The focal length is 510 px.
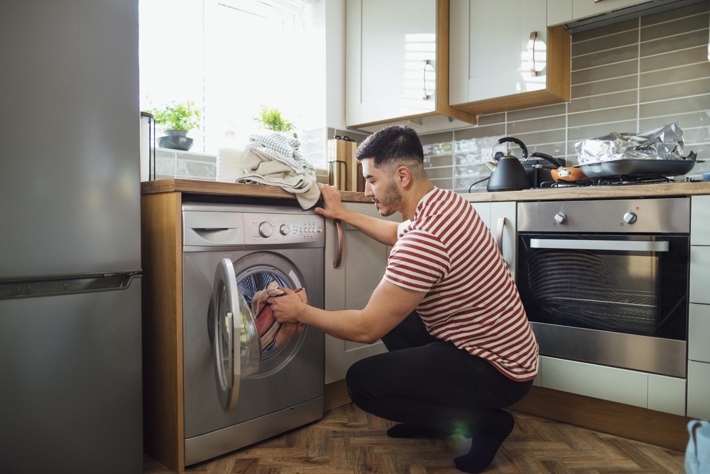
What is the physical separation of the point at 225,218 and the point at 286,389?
682mm

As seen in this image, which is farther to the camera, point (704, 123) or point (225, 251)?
point (704, 123)

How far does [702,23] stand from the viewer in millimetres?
2139

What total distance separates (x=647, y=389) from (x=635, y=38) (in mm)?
1557

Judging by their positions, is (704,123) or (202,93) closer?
(704,123)

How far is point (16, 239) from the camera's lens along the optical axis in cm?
124

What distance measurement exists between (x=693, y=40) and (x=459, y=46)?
1.02 meters

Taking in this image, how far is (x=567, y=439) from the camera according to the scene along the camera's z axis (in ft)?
6.15

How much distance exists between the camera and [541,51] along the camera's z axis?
2298 millimetres

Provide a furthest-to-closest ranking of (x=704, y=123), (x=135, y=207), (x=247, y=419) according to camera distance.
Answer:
1. (x=704, y=123)
2. (x=247, y=419)
3. (x=135, y=207)

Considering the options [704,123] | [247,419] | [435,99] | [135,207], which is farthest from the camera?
[435,99]

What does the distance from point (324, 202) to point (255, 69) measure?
3.97ft

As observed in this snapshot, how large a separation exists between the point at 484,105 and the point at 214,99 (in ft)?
4.58

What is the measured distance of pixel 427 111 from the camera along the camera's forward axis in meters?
2.58

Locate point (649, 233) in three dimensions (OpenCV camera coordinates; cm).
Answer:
(105, -1, 179)

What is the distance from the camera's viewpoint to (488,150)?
278 cm

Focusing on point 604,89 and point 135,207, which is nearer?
point 135,207

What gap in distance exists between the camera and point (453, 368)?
62.2 inches

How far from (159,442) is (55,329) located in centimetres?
58

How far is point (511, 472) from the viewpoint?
1621 millimetres

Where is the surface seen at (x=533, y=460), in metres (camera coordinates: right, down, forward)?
(0.61, 0.76, 1.70)

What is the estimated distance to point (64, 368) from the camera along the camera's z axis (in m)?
1.32

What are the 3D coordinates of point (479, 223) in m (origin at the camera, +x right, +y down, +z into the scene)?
(0.39, -0.04, 1.59)
